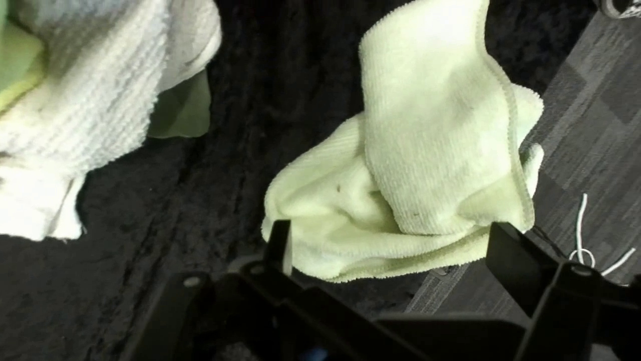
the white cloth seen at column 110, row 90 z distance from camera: 15.7 cm
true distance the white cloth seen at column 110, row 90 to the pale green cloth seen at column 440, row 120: 16.5 cm
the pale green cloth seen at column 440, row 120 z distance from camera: 20.6 cm
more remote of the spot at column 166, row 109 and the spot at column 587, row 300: the spot at column 166, row 109
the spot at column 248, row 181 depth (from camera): 24.7 cm
